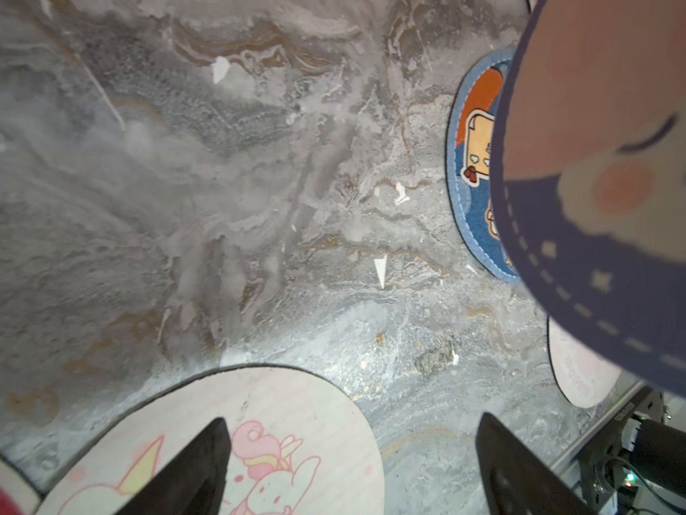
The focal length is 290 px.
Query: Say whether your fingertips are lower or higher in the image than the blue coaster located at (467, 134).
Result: Lower.
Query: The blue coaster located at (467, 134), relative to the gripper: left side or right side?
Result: Right.
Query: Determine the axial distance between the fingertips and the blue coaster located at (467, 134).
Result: 165 mm.
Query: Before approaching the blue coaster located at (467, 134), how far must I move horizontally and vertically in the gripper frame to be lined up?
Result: Right by 83 mm, then up by 70 mm.
